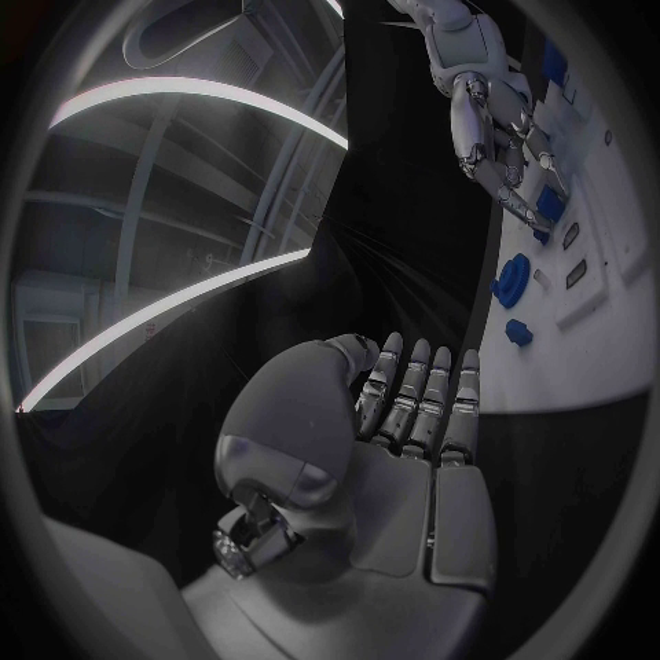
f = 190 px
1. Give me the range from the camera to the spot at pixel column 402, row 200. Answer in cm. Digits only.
116.5
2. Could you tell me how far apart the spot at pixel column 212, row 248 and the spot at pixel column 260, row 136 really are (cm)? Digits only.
136.4
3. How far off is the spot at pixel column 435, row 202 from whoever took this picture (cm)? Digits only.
105.4
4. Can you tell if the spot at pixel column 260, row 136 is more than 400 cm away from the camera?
Nope
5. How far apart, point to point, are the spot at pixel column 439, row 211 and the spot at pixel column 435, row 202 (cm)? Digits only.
5.7
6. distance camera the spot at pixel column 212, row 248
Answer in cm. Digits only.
210.9
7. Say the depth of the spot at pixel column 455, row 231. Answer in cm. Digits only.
100.3
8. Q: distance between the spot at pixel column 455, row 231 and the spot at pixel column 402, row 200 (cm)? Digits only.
41.2
